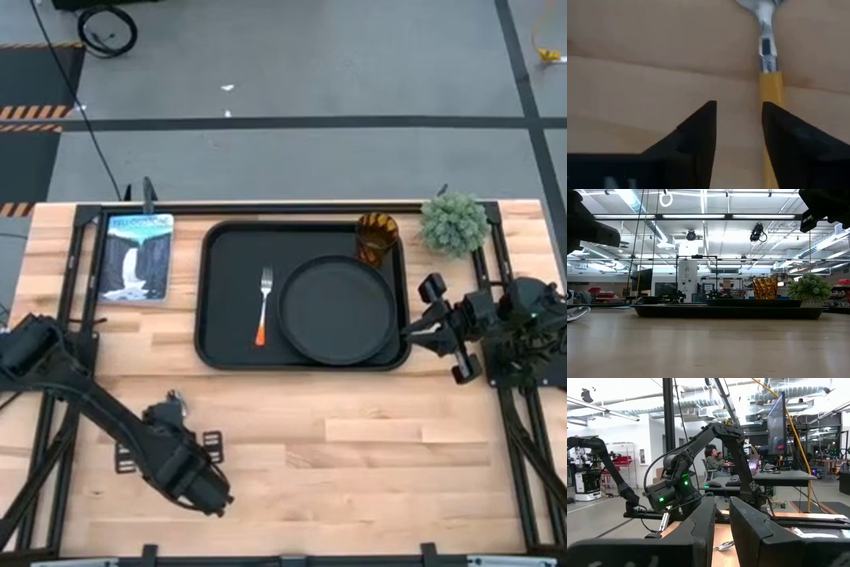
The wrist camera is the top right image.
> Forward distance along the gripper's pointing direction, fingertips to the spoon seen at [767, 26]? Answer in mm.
39 mm.
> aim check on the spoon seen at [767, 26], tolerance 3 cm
No.
